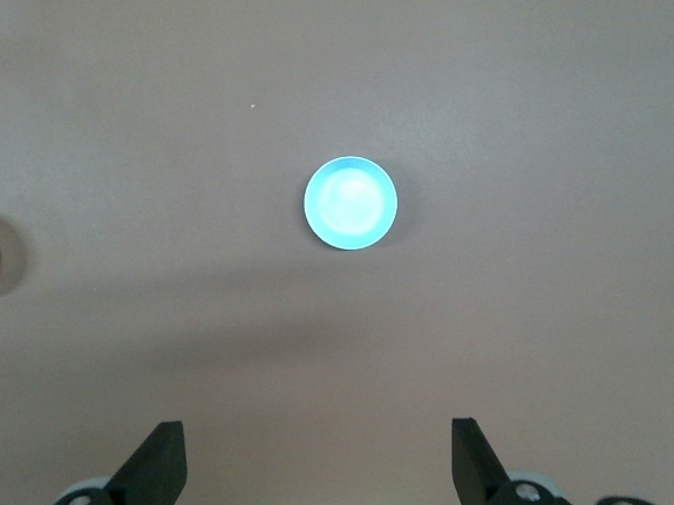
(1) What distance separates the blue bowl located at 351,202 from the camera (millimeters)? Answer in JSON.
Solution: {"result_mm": 617}
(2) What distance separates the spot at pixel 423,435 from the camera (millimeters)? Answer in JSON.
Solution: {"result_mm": 671}
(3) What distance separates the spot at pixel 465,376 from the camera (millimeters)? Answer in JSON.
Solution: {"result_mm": 657}
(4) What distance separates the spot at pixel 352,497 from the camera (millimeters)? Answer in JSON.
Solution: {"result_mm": 688}
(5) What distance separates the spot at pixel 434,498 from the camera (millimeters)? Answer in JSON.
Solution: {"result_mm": 682}
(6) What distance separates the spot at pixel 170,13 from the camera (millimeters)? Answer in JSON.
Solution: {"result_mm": 609}
